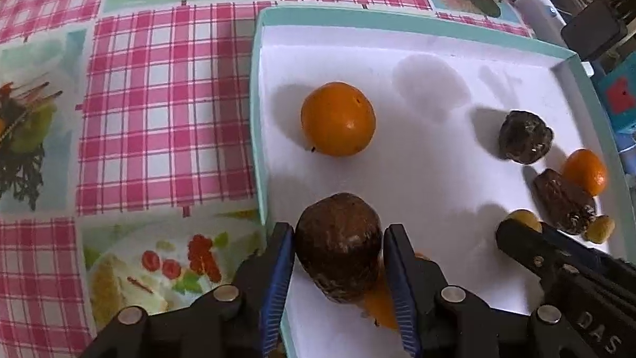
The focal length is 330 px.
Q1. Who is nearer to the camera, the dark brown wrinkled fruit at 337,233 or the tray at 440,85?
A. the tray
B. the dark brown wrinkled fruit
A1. B

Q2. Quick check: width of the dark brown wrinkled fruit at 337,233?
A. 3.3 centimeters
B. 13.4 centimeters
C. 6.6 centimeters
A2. A

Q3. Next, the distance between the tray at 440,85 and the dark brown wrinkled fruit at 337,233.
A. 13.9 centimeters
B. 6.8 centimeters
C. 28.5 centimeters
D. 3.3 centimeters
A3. A

